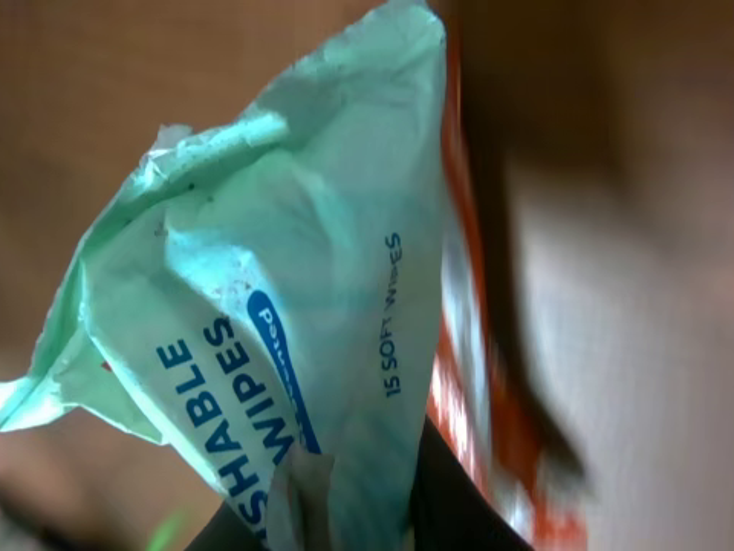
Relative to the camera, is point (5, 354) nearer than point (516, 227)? No.
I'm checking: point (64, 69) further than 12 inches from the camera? No.
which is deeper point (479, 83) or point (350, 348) Point (479, 83).
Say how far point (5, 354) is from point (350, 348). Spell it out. Sixteen inches.
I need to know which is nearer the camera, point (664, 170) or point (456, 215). Point (664, 170).
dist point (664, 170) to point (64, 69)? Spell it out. Nine inches.
